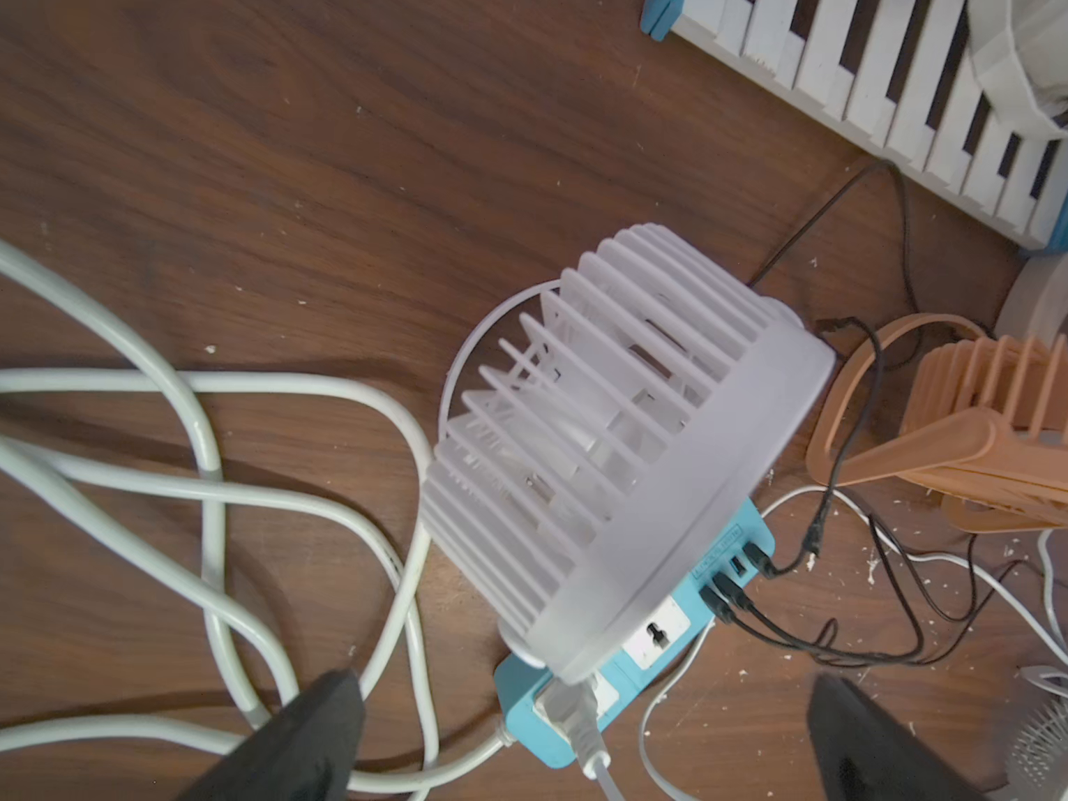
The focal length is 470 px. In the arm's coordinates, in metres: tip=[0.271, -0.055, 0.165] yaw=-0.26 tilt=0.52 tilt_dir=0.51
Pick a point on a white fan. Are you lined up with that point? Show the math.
White fan: at (596, 467)
Spot straight below the gripper: (535, 592)
Gap right in the image ≈ 0.015 m
Gap up in the image ≈ 0.031 m
Image right, in the arm's axes = (cos(yaw), sin(yaw)) = (cos(-0.26), sin(-0.26)) = (0.966, -0.257)
Image up, in the arm's axes = (-sin(yaw), cos(yaw)) = (0.257, 0.966)
Move = gap right × image right + gap up × image up = 0.015 × (0.966, -0.257) + 0.031 × (0.257, 0.966) = (0.022, 0.026) m
New position = tip + move = (0.271, -0.055) + (0.022, 0.026) = (0.293, -0.029) m
Length of the move = √(0.022² + 0.026²) = 0.034 m
Lined up (within 0.02 m)? 0.034 ≥ 0.02, so no
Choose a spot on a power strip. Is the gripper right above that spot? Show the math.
Power strip: at (680, 619)
Spot straight below the gripper: (535, 592)
Gap right in the image ≈ 0.102 m
Gap up in the image ≈ -0.071 m
Image right, in the arm's axes = (cos(yaw), sin(yaw)) = (cos(-0.26), sin(-0.26)) = (0.966, -0.257)
Image up, in the arm's axes = (-sin(yaw), cos(yaw)) = (0.257, 0.966)
Move = gap right × image right + gap up × image up = 0.102 × (0.966, -0.257) + (-0.071) × (0.257, 0.966) = (0.080, -0.095) m
New position = tip + move = (0.271, -0.055) + (0.080, -0.095) = (0.351, -0.150) m
Length of the move = √(0.080² + (-0.095)²) = 0.124 m
Lined up (within 0.02 m)? 0.124 ≥ 0.02, so no
